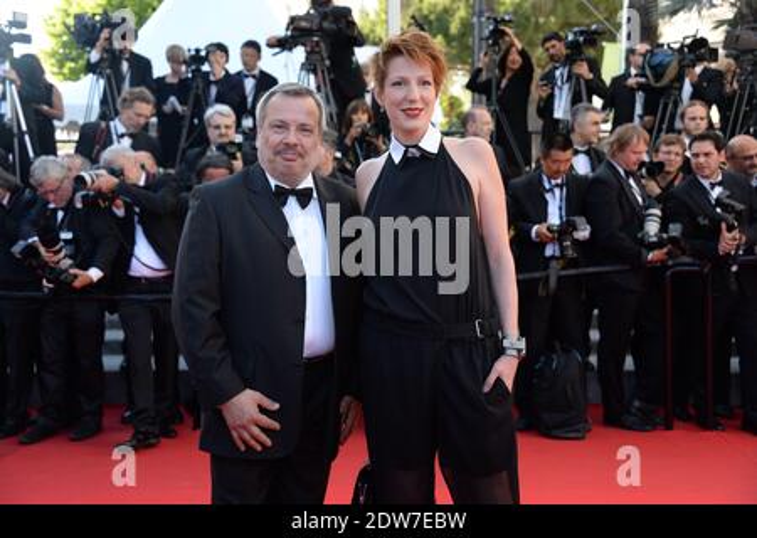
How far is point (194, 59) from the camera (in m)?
8.789
